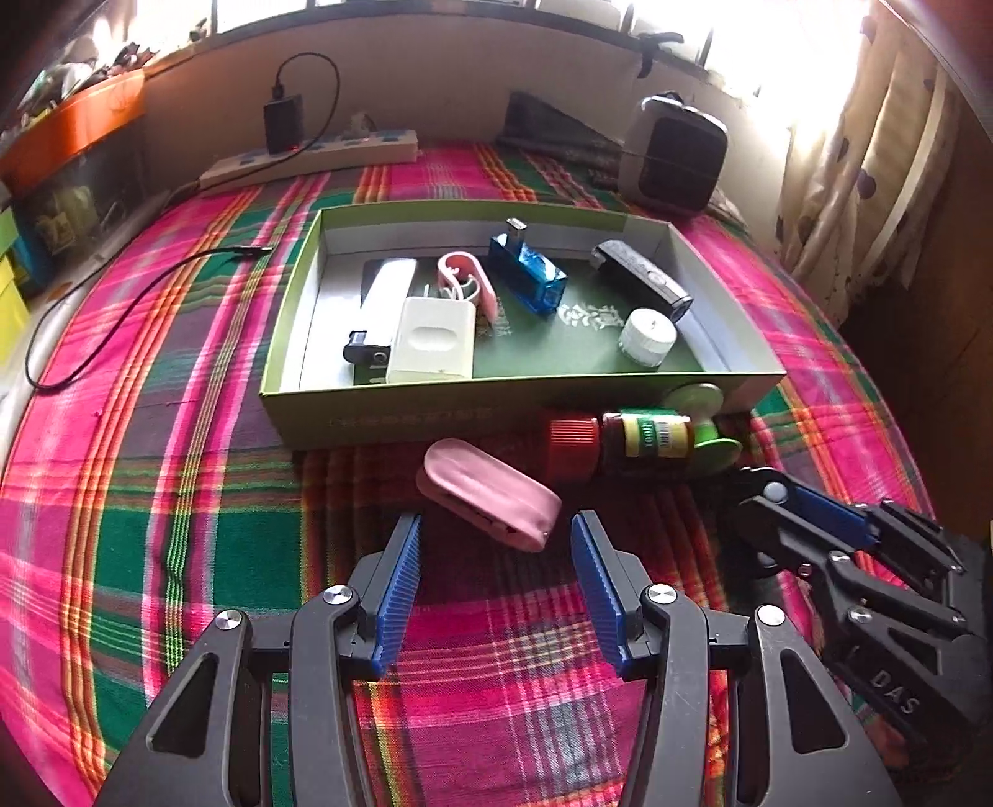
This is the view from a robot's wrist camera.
**Need to know how long the pink case located at (481, 488) is before moving on. I need it in cm.**
4.6 cm

**Estimate the true distance between the pink case located at (481, 488) and the green box located at (311, 396). I need it in cm.**
6.1 cm

